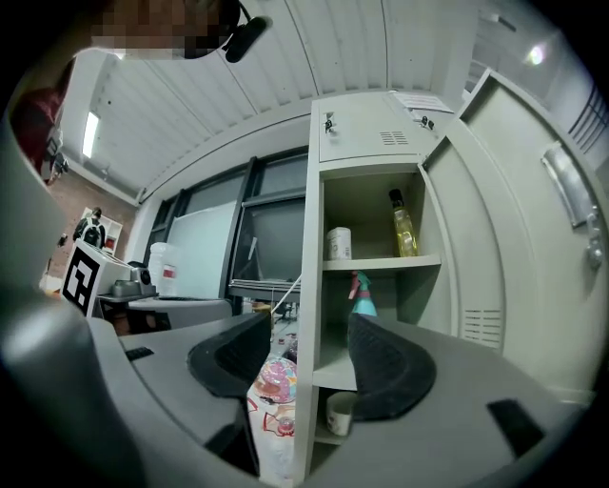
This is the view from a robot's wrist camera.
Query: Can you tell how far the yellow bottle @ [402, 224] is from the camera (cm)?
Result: roughly 32.2 centimeters
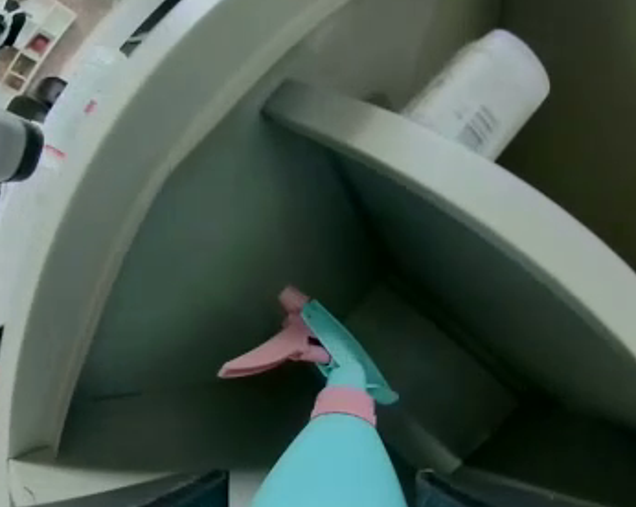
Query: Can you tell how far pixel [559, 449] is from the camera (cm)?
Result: roughly 16.4 centimeters
